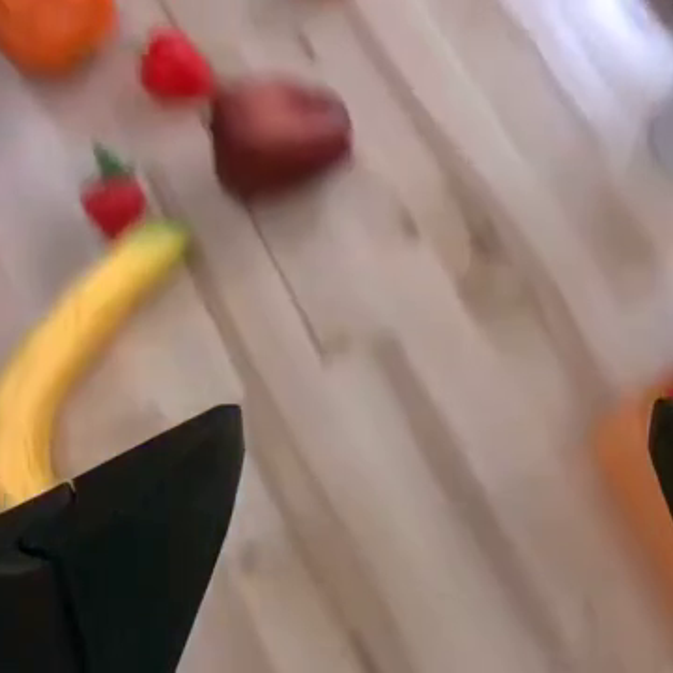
Name the side of the red apple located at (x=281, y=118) where the yellow banana is, right or left. Answer in JSON. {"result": "left"}
Approaching the yellow banana to sweep it over to the red apple: come at it from the left or right, in camera terms? Answer in JSON. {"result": "left"}
Cutting away the image from the top down, is the red apple gone before the yellow banana? Answer in JSON. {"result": "yes"}
